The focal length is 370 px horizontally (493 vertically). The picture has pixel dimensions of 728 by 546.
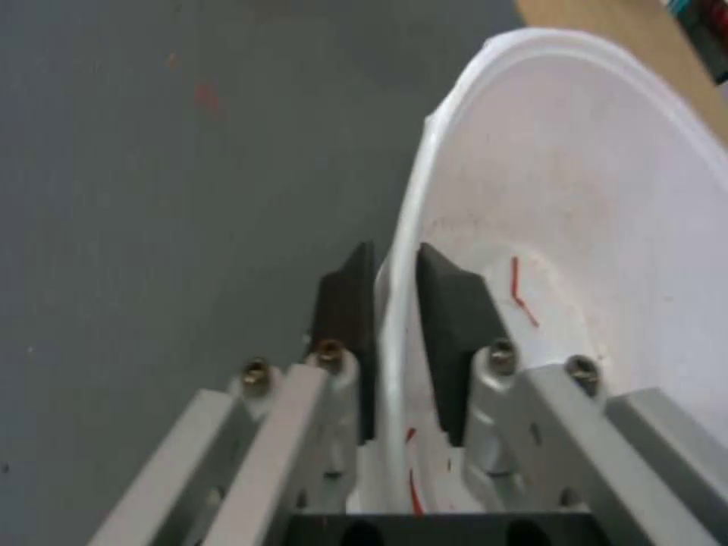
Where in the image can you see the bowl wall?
[576,189]

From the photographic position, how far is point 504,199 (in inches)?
7.48

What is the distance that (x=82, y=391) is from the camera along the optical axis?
0.146 metres

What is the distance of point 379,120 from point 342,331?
16.3 cm

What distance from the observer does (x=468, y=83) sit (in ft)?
0.416

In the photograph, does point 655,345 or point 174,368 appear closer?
point 174,368

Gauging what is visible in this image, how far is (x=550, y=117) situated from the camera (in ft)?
0.551

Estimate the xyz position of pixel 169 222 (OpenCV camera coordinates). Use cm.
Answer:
(-9.3, -1.8, 17.4)

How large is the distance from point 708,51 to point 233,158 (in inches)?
39.01

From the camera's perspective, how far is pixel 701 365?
0.178 m

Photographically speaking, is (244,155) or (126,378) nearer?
(126,378)

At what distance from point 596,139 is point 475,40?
0.146 meters

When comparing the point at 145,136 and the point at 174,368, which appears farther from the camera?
the point at 145,136

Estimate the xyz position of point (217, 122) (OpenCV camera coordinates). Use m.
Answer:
(-0.079, -0.060, 0.196)

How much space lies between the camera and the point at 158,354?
6.22 inches

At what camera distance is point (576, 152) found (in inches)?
7.01

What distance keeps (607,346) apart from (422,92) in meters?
0.163

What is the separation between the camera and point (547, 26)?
1.085 ft
